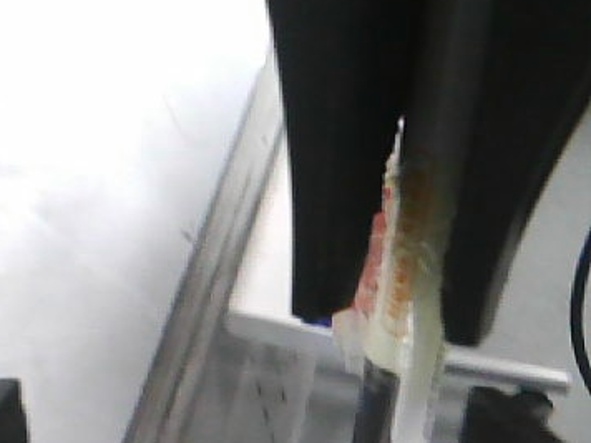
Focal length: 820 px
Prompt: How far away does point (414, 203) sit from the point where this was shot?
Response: That's 5.4 inches.

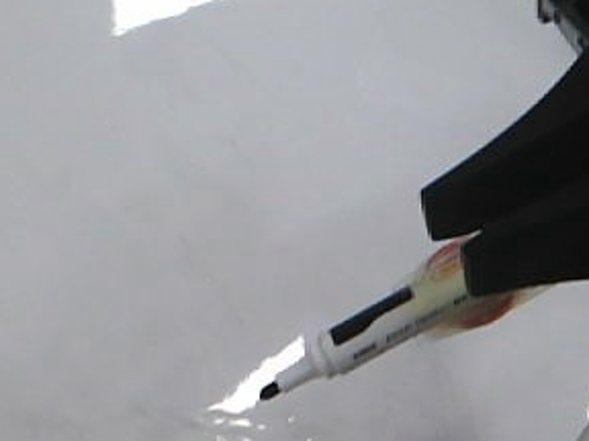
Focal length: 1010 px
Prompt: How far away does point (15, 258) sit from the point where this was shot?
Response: That's 14.0 inches.

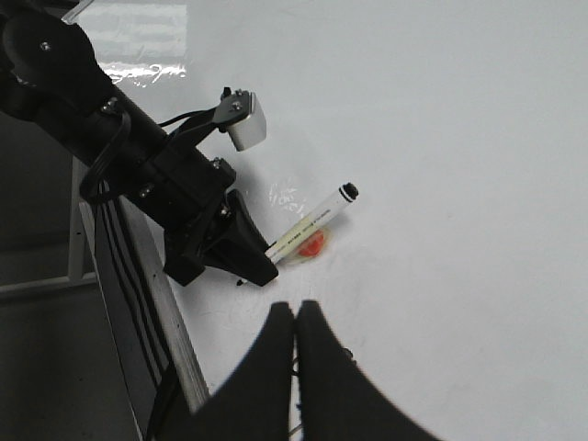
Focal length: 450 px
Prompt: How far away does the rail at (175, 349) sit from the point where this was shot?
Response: That's 15.5 inches.

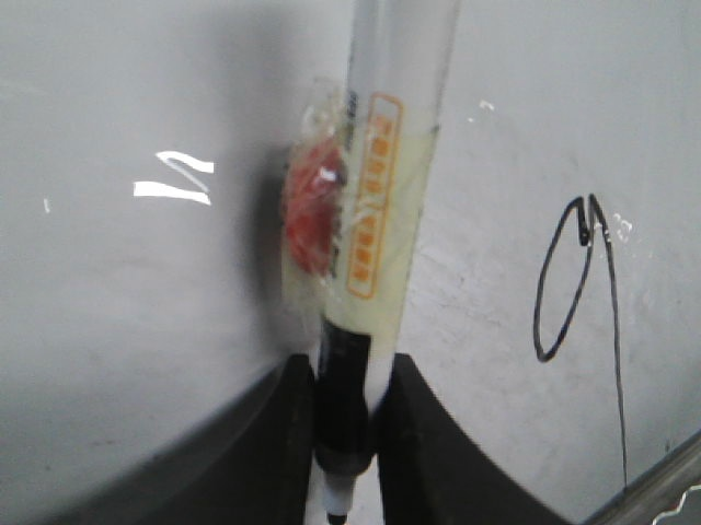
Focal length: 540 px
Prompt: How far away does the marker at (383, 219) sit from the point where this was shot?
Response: That's 3.2 inches.

